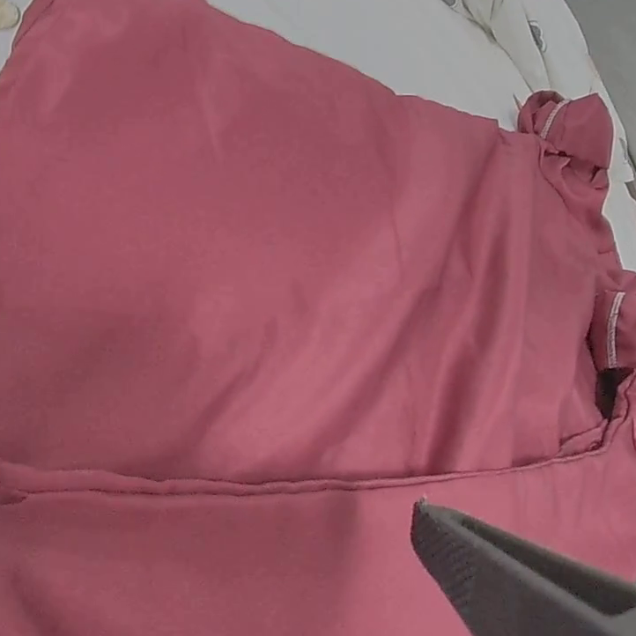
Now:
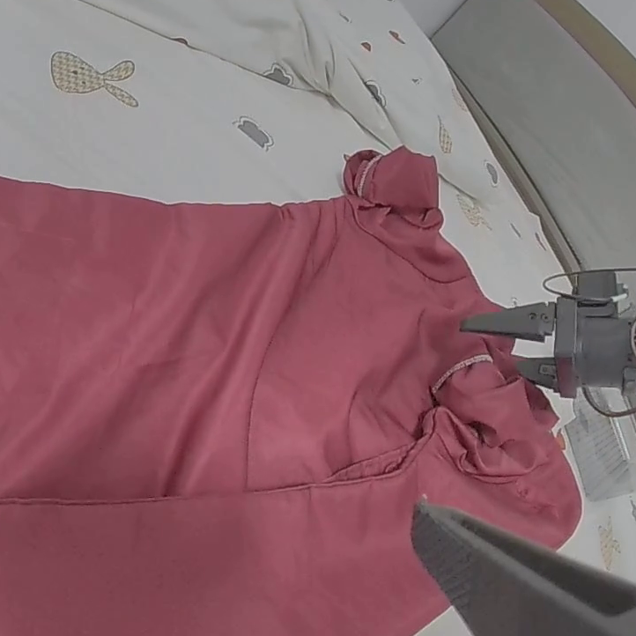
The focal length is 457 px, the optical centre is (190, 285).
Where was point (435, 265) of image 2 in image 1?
[594, 232]
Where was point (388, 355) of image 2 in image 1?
[582, 320]
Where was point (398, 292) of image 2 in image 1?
[578, 253]
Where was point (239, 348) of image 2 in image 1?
[497, 284]
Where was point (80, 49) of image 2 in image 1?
out of view
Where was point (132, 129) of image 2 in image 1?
[335, 2]
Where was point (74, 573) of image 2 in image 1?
[367, 593]
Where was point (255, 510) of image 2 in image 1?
[519, 491]
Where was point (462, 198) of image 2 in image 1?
hidden
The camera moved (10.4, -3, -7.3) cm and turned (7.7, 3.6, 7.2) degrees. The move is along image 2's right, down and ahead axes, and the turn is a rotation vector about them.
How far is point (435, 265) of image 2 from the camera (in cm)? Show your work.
Same point in image 1: (594, 232)
Lens distortion: too large to triangulate
Estimated depth ≈ 46.6 cm
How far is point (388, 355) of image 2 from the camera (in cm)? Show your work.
Same point in image 1: (582, 320)
Lens distortion: too large to triangulate
Estimated depth ≈ 34.7 cm
